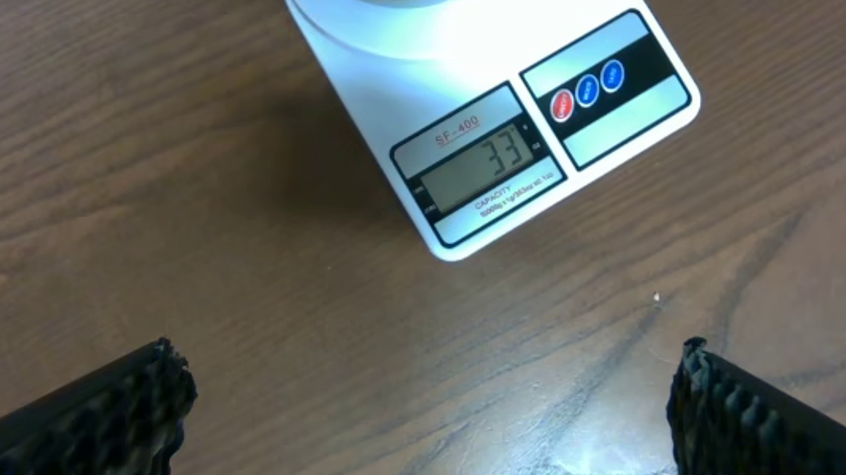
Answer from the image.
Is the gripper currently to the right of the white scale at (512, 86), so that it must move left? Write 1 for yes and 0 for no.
0
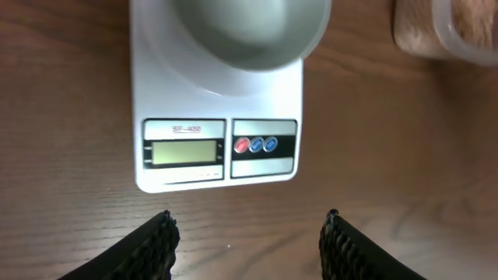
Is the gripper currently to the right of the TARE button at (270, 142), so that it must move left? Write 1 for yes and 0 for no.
0
